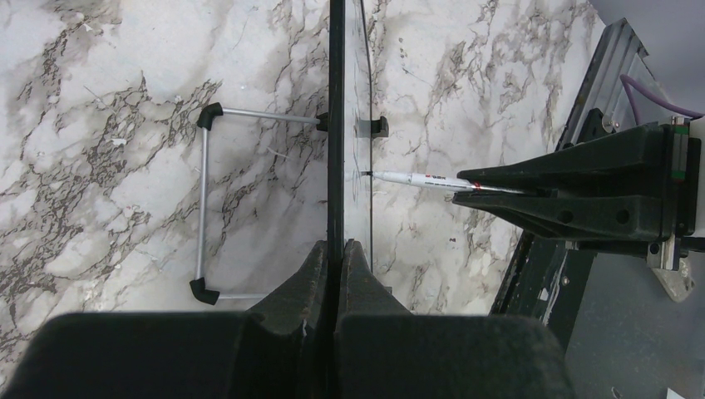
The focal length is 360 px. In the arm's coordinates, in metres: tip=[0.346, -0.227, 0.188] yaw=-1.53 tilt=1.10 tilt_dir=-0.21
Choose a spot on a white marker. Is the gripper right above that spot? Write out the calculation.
White marker: at (454, 184)
Spot straight below the gripper: (255, 257)
Error right in the image ≈ 0.118 m
Error up in the image ≈ 0.051 m
Image right, in the arm's axes = (cos(yaw), sin(yaw)) = (cos(-1.53), sin(-1.53)) = (0.041, -0.999)
Image up, in the arm's axes = (-sin(yaw), cos(yaw)) = (0.999, 0.041)
Move = error right × image right + error up × image up = 0.118 × (0.041, -0.999) + 0.051 × (0.999, 0.041) = (0.056, -0.116) m
New position = tip + move = (0.346, -0.227) + (0.056, -0.116) = (0.402, -0.343) m
Distance to move = √(0.056² + (-0.116)²) = 0.129 m
Lined up (within 0.02 m)? 0.129 ≥ 0.02, so no
